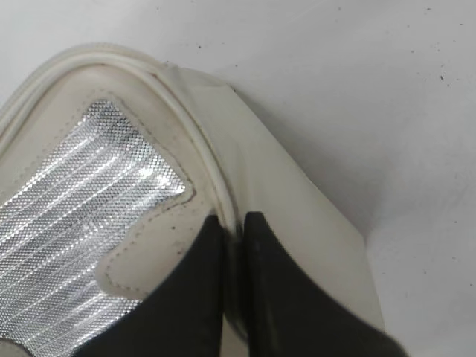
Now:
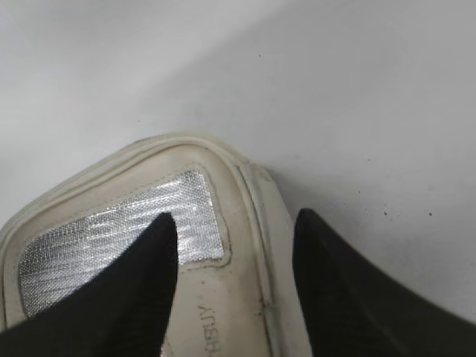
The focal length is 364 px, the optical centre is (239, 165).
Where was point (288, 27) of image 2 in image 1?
out of view
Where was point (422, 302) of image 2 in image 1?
on the gripper
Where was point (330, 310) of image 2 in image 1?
on the gripper
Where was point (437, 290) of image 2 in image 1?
[464, 162]
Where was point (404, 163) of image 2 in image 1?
[442, 17]
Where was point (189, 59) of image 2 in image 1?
out of view
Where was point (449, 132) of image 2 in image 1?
out of view
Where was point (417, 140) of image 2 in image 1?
out of view
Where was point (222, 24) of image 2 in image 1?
out of view
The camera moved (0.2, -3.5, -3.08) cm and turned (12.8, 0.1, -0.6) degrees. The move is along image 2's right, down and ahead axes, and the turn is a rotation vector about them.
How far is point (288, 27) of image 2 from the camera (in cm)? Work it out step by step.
Match in image 1: out of view, so can't triangulate
Depth ≈ 29.8 cm
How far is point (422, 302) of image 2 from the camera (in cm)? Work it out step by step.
Match in image 1: it moves with the camera, so can't triangulate
Depth ≈ 7.1 cm
